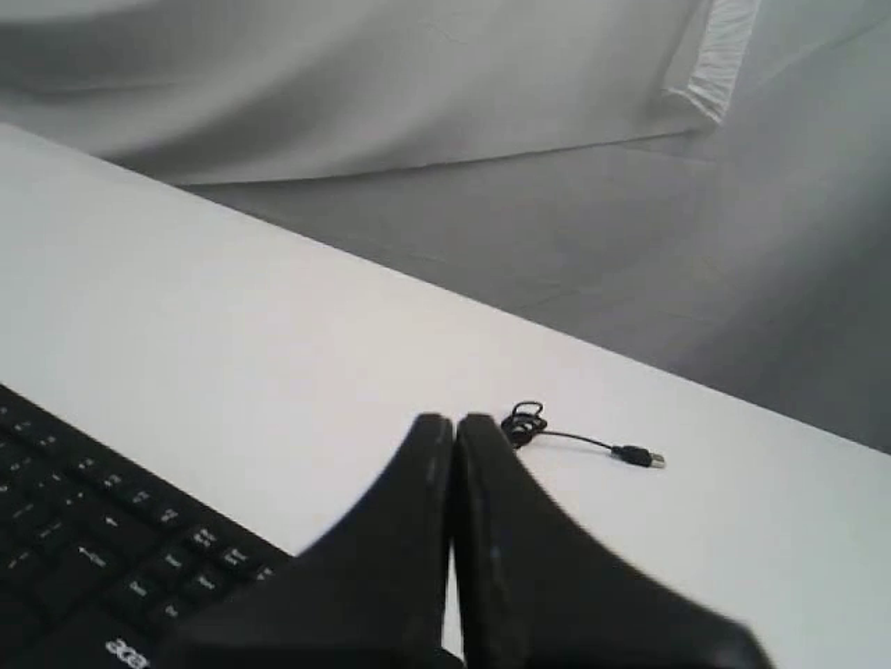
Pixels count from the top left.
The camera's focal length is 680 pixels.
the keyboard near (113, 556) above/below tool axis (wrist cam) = Down by 0.138 m
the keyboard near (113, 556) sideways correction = Left by 0.147 m
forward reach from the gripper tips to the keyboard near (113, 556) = 0.150 m
